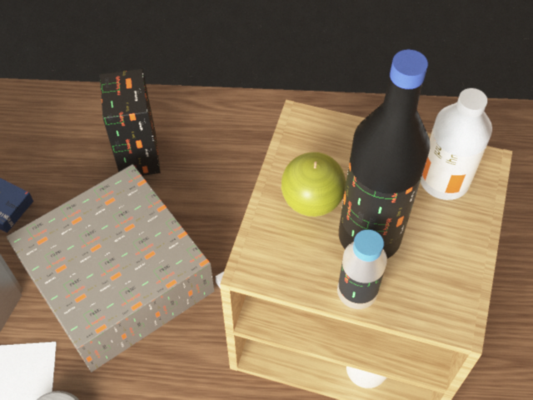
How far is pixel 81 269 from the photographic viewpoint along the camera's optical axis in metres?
1.100

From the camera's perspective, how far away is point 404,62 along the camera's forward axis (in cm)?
65.8

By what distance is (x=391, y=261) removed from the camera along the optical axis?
0.894 metres

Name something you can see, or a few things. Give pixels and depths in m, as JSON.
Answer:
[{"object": "bottle", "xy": [387, 159], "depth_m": 0.727}]

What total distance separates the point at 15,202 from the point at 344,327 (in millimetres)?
589

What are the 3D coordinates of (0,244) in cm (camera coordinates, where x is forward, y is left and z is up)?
(123.2, 43.0, -7.2)

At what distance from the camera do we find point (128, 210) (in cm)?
115.2

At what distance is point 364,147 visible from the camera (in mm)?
738

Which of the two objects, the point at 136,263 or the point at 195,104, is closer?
the point at 136,263

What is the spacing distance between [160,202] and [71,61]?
59.78 inches

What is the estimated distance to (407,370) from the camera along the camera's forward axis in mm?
967

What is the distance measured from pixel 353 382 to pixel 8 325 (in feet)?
1.722

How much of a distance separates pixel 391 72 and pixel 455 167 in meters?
0.251

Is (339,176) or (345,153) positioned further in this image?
(345,153)

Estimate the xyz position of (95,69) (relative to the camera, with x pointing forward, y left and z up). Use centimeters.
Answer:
(250.4, 56.1, 42.8)

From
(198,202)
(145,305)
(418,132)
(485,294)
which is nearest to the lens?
(418,132)

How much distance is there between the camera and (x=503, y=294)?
118.5 cm

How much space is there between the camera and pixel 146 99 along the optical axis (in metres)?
1.177
